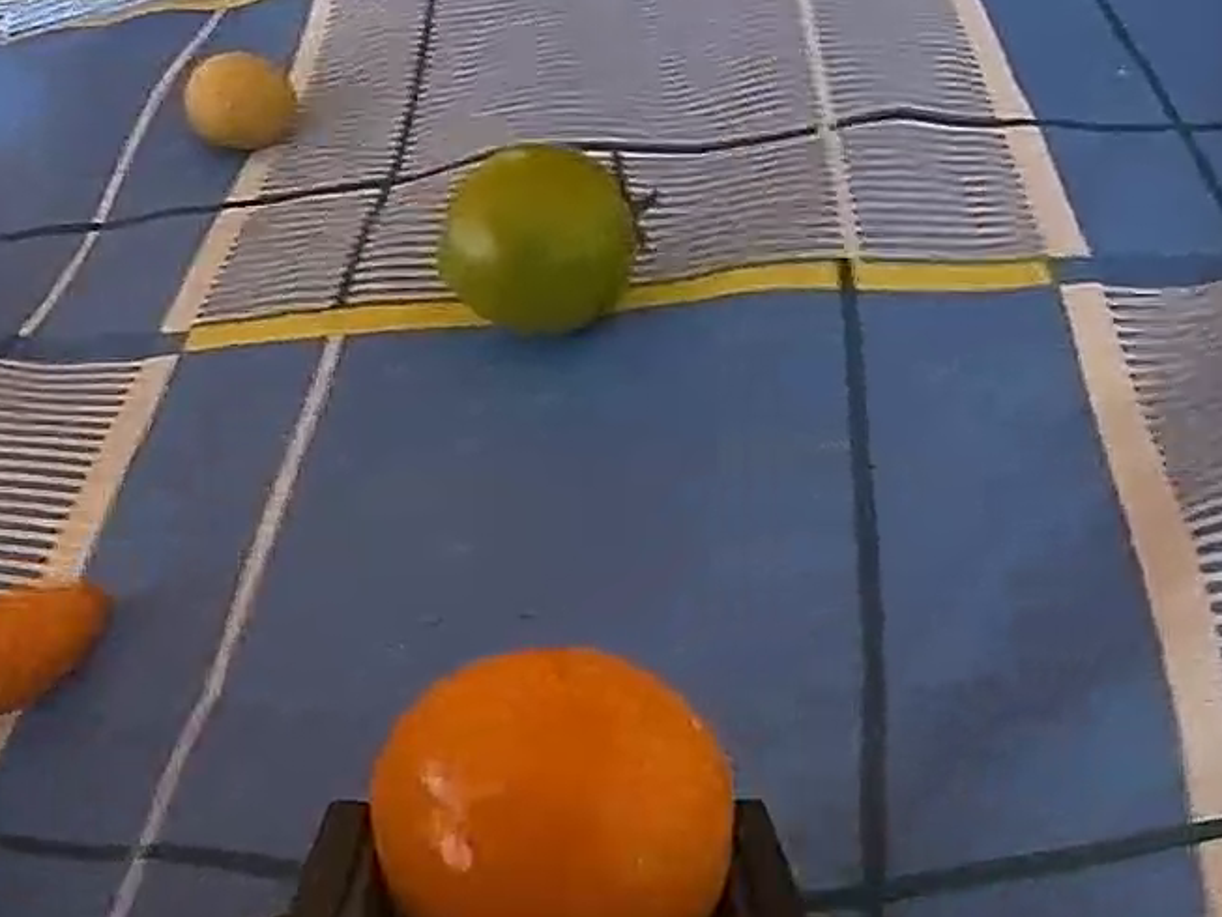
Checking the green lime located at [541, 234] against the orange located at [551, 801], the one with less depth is the orange.
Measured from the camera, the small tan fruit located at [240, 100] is 253 millimetres away.
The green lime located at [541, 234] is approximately 31 millimetres in width.
